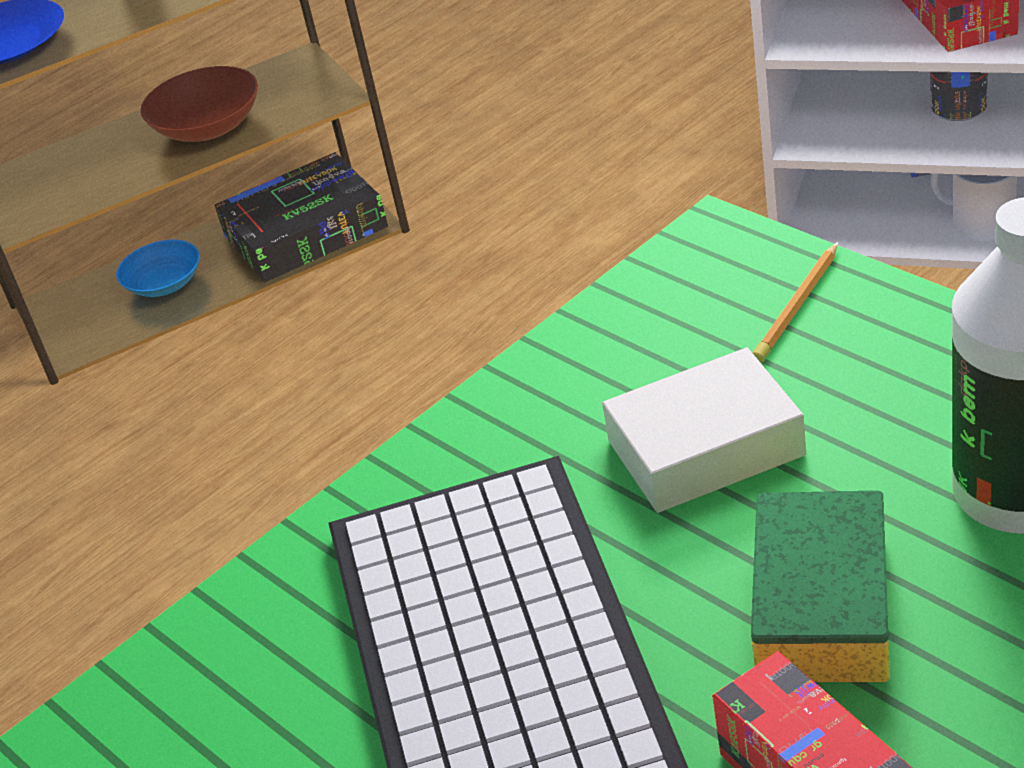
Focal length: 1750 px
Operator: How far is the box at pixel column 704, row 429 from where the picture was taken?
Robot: 92.1 cm
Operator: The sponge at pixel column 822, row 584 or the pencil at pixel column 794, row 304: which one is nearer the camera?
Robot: The sponge
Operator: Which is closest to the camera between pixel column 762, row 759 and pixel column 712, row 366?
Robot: Pixel column 762, row 759
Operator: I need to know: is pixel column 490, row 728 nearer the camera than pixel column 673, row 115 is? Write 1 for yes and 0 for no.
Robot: 1
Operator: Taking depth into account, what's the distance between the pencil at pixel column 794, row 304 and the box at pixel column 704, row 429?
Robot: 14.1 cm
